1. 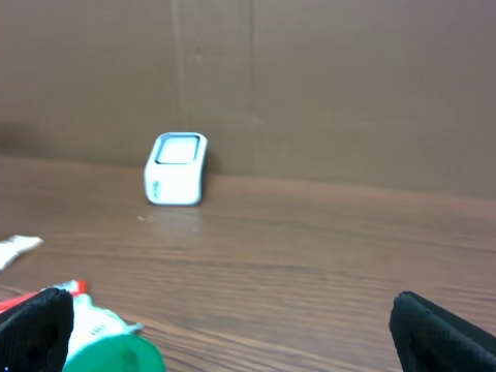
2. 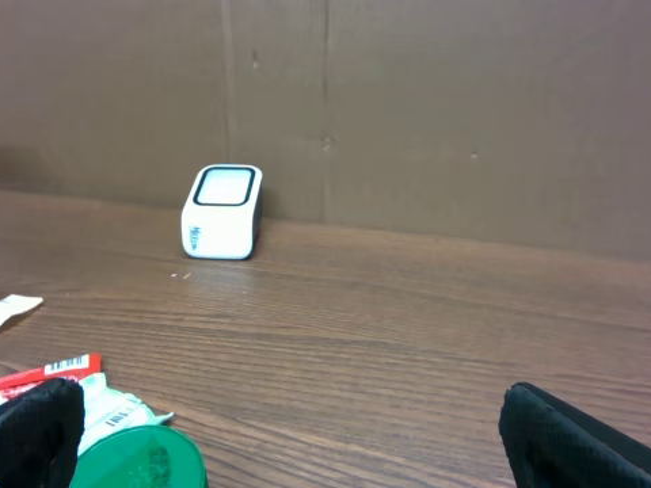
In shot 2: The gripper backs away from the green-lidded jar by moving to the right.
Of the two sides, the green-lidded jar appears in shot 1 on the left.
